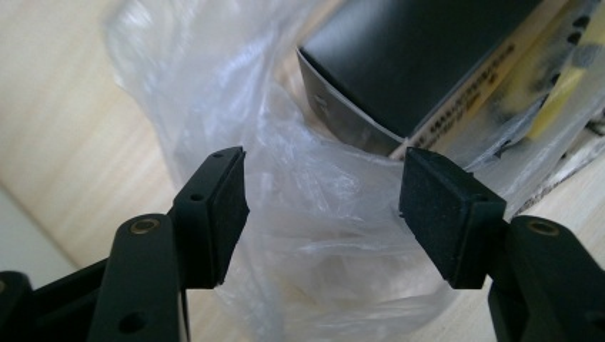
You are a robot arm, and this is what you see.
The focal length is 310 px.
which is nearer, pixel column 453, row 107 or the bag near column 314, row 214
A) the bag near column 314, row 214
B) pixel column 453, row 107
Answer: B
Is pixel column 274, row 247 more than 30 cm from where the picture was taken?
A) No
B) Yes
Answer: A
